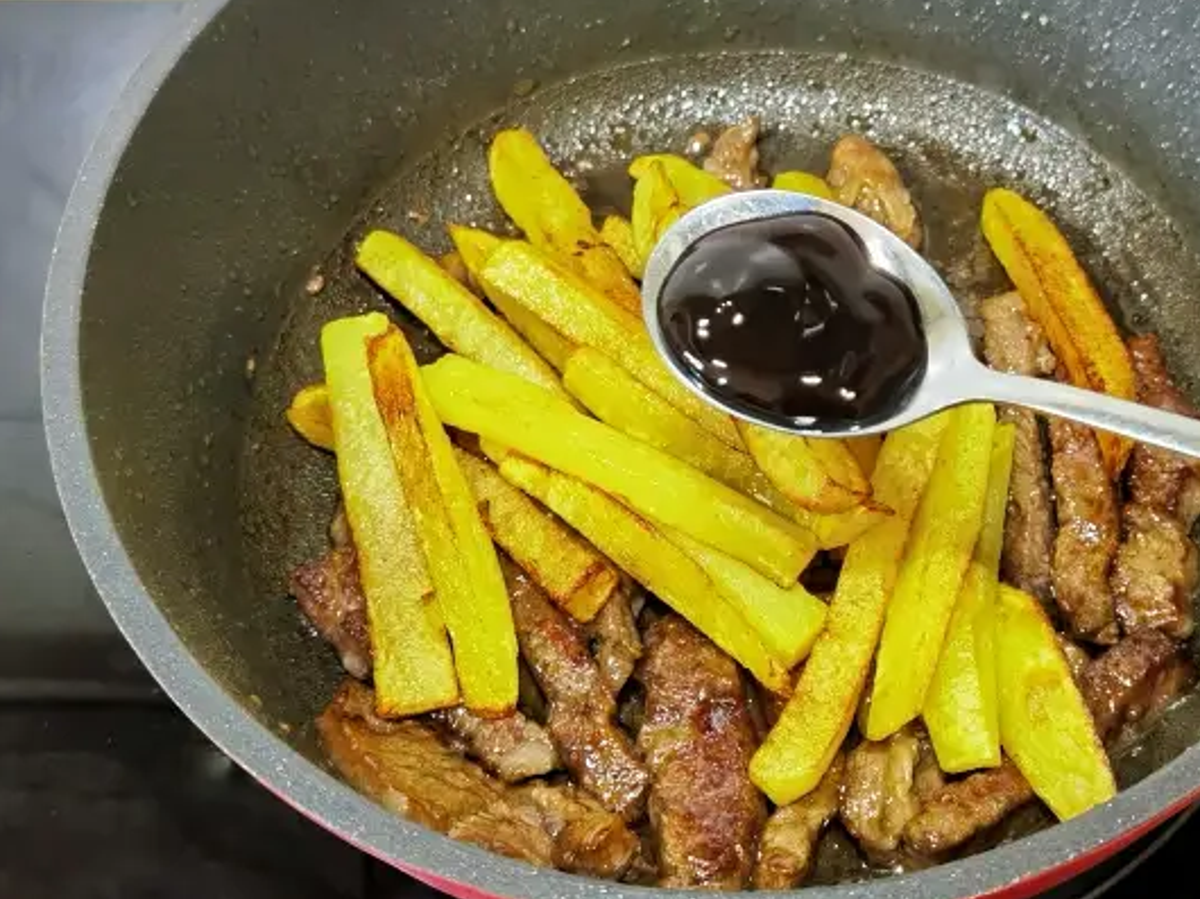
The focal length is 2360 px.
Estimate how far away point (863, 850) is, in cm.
38.2
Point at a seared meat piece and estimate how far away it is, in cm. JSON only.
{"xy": [1029, 447], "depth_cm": 41.1}
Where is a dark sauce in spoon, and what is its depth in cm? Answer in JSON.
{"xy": [793, 322], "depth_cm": 38.3}
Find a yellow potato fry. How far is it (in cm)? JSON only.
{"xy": [383, 533], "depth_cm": 38.9}
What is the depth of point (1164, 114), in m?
0.43
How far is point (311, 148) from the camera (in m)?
0.42
